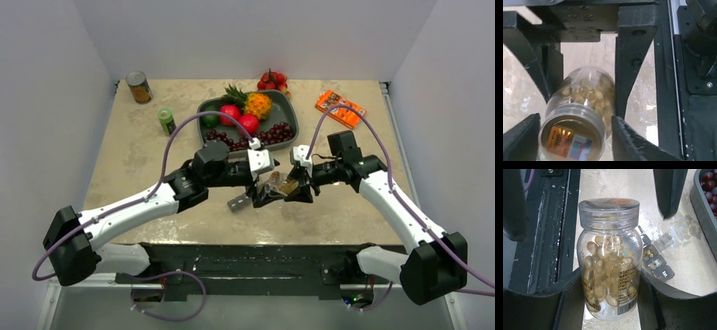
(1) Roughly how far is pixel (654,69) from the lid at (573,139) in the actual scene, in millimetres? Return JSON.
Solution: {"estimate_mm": 326}
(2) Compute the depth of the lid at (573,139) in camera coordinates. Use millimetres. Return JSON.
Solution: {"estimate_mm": 135}
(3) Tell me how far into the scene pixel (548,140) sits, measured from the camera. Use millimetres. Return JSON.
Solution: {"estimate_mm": 136}
